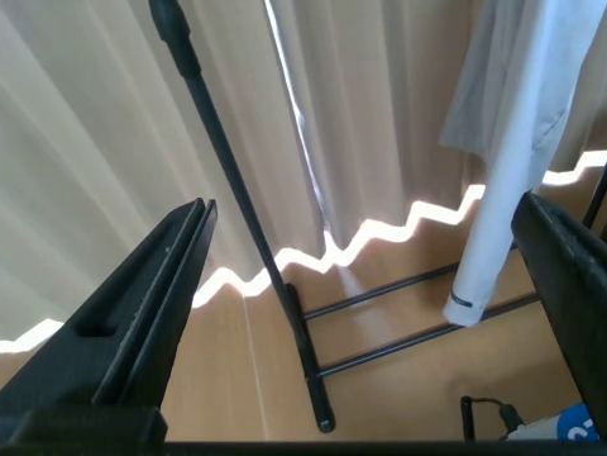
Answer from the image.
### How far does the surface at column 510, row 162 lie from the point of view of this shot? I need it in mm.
478 millimetres

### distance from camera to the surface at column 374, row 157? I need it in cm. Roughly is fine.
103 centimetres

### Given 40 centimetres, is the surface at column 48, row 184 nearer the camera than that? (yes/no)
no

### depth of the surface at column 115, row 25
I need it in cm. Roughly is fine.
69 centimetres

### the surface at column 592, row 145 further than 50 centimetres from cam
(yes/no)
yes

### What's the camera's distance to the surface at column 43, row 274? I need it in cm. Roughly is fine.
106 centimetres

